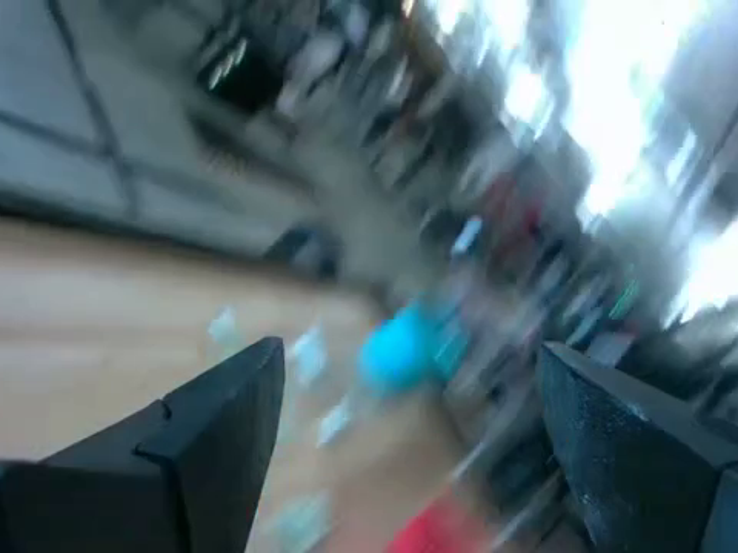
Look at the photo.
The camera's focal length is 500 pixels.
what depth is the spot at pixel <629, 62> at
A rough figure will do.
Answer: Around 11 ft.
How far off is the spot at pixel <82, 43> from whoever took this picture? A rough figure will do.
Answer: Around 8 ft.
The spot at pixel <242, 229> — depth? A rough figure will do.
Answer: Around 8 ft.
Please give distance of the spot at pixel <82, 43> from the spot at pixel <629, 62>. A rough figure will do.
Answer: Around 11 ft.
